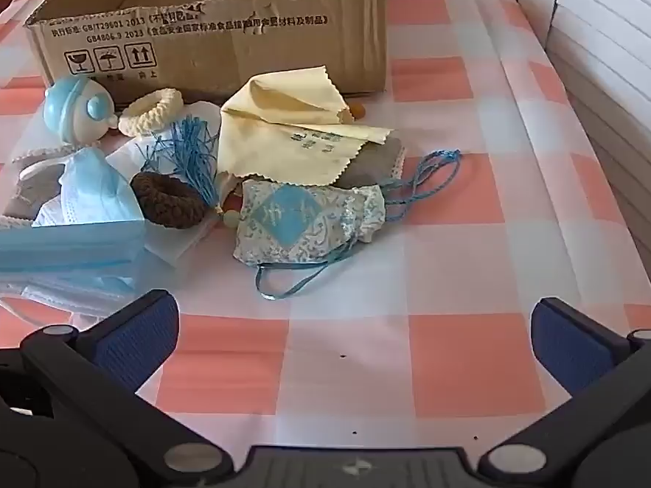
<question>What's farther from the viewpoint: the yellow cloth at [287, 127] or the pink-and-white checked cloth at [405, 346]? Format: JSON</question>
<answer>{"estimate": "yellow cloth"}</answer>
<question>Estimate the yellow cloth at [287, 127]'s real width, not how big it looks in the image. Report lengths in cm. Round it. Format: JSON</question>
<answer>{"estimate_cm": 6}</answer>
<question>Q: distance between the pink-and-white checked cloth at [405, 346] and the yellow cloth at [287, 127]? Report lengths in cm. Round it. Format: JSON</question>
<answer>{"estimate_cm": 16}</answer>
